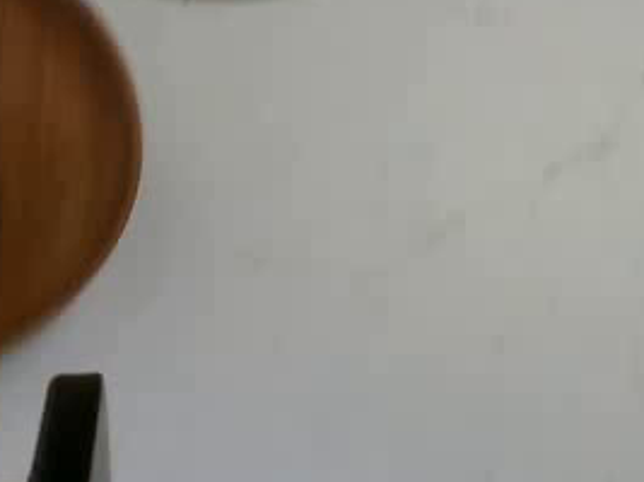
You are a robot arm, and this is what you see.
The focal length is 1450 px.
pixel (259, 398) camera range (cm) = 43.9
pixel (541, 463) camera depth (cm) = 45.6
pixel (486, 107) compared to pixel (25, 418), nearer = pixel (25, 418)
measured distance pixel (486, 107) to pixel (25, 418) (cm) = 19.6
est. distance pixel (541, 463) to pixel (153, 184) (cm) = 14.6
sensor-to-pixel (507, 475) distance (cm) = 45.1
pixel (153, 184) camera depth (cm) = 46.1
